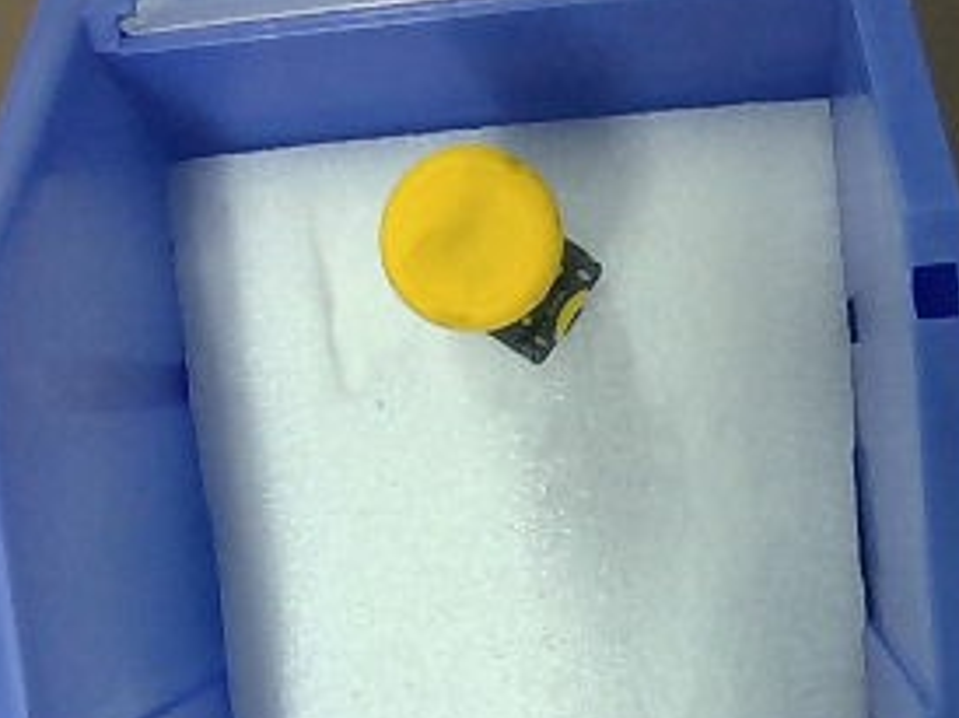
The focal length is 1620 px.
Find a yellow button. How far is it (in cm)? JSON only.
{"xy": [470, 225], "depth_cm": 33.5}
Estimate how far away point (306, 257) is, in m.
0.42
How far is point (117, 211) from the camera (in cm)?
38.9
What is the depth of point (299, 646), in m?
0.43
